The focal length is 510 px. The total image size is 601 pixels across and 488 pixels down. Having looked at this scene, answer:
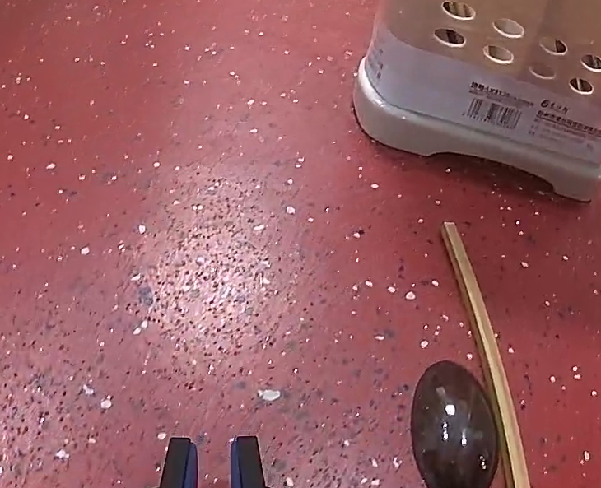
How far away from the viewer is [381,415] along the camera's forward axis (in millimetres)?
155

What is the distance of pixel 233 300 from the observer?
0.579ft

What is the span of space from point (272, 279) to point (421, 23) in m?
0.136

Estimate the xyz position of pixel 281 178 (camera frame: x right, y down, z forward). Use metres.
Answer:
(-0.008, -0.029, 0.227)

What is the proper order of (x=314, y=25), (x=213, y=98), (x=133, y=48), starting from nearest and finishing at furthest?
1. (x=213, y=98)
2. (x=133, y=48)
3. (x=314, y=25)

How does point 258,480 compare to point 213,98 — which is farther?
point 213,98

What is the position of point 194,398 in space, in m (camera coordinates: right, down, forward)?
(-0.032, 0.047, 0.148)

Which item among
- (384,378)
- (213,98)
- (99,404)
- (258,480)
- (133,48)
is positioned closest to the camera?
(258,480)

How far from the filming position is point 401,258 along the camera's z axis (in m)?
0.205

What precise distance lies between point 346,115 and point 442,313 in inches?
5.17

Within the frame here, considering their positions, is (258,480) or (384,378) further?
(384,378)

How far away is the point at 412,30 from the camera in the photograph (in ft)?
0.721

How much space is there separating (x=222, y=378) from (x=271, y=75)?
7.98 inches

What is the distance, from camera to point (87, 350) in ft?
0.499

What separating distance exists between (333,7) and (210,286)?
1.054 feet

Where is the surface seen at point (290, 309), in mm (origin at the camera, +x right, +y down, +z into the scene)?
(-4, 23, 178)

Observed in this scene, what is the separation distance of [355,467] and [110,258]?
11.4 cm

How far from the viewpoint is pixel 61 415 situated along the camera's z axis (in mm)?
135

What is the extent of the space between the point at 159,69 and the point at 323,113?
0.101m

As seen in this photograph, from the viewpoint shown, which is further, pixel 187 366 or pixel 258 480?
pixel 187 366

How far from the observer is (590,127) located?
23.6cm

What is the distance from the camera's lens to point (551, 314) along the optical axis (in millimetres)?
201

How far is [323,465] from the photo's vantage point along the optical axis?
141 mm
